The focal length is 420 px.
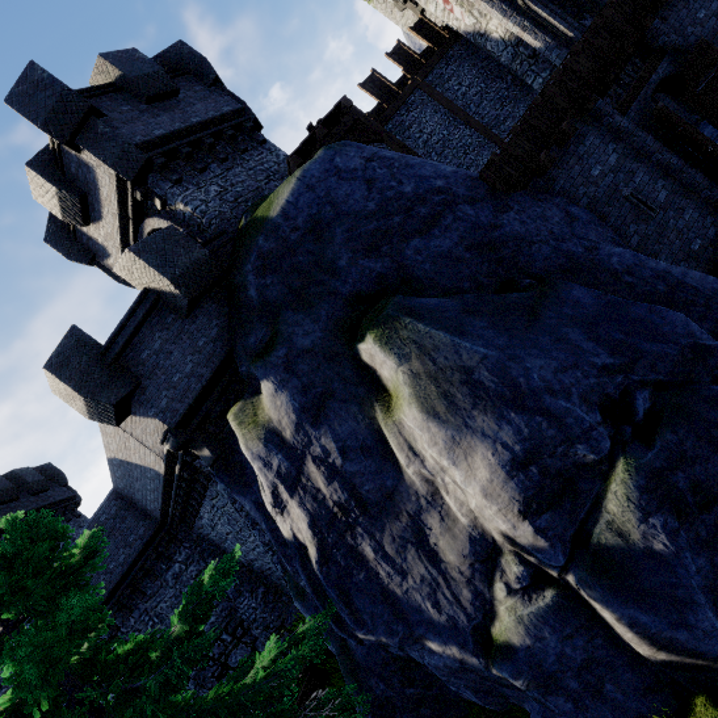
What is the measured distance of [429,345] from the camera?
6.67 meters

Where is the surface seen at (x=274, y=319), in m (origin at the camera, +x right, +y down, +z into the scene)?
(-1.81, -0.88, 9.20)

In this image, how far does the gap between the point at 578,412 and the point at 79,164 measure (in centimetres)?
1462

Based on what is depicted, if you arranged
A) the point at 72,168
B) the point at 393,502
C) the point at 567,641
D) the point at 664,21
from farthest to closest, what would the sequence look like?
1. the point at 72,168
2. the point at 664,21
3. the point at 393,502
4. the point at 567,641

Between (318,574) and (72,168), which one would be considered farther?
(72,168)

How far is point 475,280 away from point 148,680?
7938 millimetres

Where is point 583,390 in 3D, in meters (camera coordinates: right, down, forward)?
(3.10, 0.42, 5.70)

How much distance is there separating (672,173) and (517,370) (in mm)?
8158

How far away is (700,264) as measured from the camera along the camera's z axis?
31.6 feet

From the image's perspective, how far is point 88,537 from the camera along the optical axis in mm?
8071

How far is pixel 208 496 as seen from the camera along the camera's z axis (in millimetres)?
14618

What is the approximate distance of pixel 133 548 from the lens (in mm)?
19090

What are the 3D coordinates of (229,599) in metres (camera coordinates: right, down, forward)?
(-5.75, 10.66, 19.53)

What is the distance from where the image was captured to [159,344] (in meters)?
10.6

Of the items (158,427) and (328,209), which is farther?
(158,427)

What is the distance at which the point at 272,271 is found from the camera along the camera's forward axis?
9823 millimetres

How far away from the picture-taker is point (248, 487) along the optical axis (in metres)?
10.6

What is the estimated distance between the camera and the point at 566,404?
5.62 meters

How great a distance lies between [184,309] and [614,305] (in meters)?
9.10

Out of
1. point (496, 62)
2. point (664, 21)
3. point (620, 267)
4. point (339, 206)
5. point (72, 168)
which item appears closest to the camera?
point (620, 267)

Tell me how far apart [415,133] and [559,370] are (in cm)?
1476

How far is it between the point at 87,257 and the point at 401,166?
39.6 feet

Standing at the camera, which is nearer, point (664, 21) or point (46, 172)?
point (664, 21)
